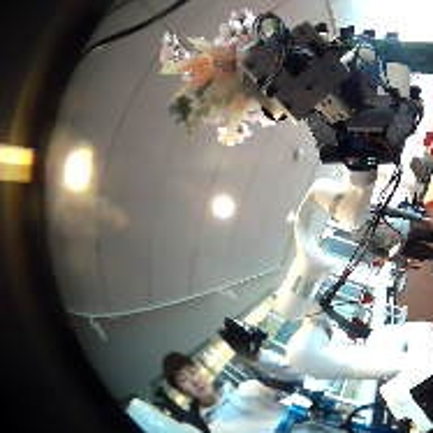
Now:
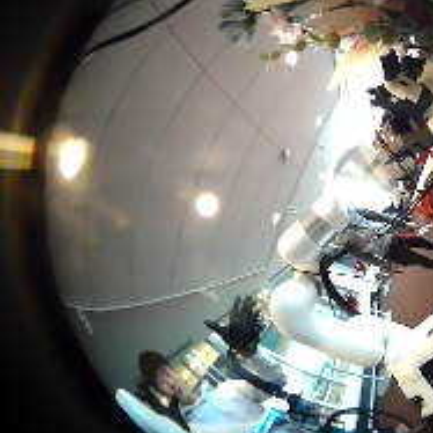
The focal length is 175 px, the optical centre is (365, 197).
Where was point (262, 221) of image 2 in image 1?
[278, 219]
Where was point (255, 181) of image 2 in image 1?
[270, 181]
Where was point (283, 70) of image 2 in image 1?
hidden
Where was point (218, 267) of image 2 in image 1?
[236, 266]
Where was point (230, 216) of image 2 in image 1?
[246, 216]
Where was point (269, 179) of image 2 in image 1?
[283, 178]
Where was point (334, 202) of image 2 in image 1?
moved
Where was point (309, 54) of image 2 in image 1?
hidden
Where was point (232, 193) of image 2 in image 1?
[247, 194]
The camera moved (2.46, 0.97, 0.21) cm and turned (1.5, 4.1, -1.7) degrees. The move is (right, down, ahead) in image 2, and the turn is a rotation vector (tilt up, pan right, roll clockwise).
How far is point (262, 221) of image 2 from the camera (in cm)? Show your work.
In image 1: (278, 219)
Lens distortion: too large to triangulate
Estimated depth ≈ 276.9 cm
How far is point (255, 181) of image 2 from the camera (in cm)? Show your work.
In image 1: (270, 181)
Lens distortion: too large to triangulate
Estimated depth ≈ 237.3 cm
